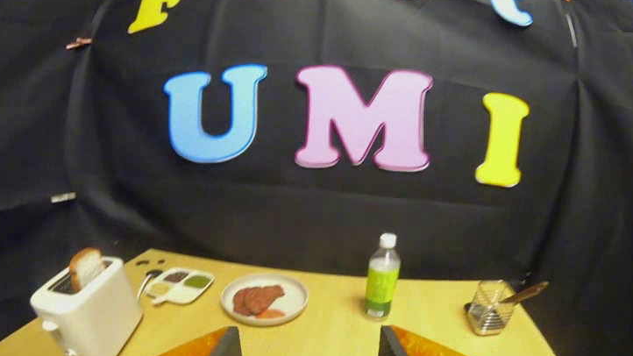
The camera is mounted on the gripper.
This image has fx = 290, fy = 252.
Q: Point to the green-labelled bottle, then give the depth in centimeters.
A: <382, 278>, 50.5 centimetres
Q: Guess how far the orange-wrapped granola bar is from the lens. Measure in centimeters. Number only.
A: not visible
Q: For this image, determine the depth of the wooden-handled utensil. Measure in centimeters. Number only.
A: 41.3
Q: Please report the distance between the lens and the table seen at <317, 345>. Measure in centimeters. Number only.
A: 45.0
